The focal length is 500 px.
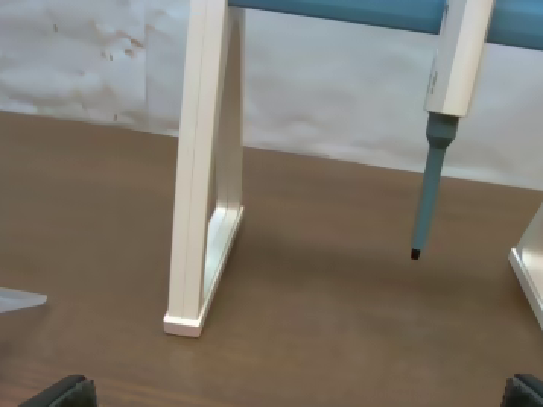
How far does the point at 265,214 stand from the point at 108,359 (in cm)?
21.9

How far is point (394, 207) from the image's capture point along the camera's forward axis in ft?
1.733

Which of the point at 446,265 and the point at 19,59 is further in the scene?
the point at 19,59

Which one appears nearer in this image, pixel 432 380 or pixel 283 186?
pixel 432 380

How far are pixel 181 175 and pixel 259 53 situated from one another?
1.054 feet

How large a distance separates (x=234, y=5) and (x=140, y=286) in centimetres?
21.5

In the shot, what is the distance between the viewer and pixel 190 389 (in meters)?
0.302

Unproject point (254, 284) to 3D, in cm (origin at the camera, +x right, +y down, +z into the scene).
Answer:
(-1.3, 6.5, 39.6)

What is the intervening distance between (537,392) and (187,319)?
282mm

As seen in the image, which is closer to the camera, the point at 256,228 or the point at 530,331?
the point at 530,331

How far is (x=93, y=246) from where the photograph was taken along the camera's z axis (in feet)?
1.391

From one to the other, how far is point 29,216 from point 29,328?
14.8 cm

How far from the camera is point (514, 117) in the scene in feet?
1.885

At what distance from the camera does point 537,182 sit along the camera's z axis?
23.70 inches

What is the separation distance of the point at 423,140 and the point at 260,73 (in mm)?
212

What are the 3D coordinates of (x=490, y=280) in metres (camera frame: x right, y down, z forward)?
(0.194, 0.068, 0.428)

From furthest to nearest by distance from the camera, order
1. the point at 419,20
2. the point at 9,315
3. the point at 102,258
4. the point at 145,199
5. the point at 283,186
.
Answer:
the point at 283,186, the point at 145,199, the point at 102,258, the point at 9,315, the point at 419,20

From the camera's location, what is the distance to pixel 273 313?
1.211 feet

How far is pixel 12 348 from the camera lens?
1.051 ft

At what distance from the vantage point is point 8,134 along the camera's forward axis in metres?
0.600

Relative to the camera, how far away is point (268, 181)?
0.556m

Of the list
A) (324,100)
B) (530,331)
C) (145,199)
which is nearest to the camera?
(530,331)

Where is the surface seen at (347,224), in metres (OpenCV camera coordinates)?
(0.076, 0.021, 0.492)
